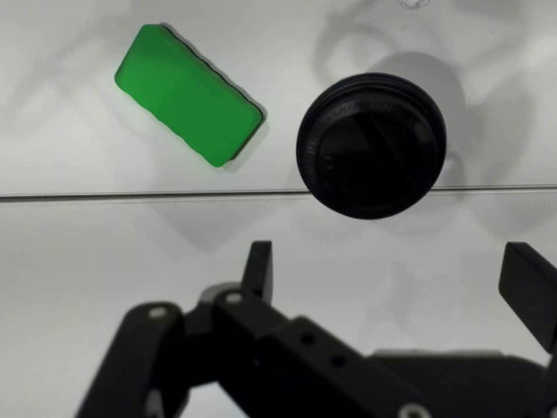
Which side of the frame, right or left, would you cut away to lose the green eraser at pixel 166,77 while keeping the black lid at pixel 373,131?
left

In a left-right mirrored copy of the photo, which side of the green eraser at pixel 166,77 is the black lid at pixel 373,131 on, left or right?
left

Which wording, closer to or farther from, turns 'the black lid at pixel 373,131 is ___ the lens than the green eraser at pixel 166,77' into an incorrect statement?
farther from

